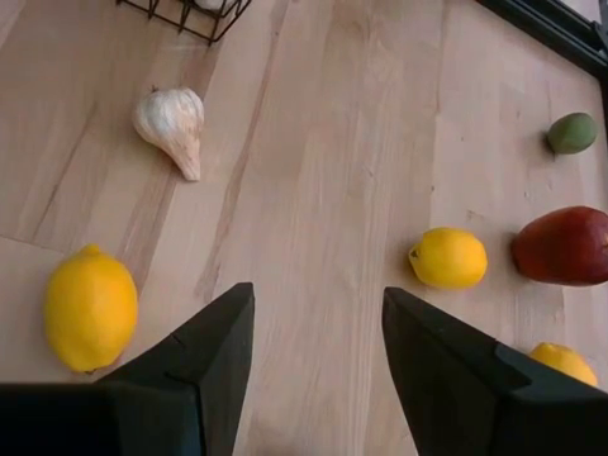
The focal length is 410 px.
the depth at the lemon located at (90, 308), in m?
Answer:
About 0.211 m.
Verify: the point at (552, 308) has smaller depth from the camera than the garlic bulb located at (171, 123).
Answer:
no
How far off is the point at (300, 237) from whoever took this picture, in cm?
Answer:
33.3 cm from the camera.
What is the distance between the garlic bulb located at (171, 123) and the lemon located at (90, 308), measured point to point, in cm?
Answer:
Around 13.0 cm.
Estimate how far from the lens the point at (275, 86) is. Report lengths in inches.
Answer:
Somewhere near 14.3 in.
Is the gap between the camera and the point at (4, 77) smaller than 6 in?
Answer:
no
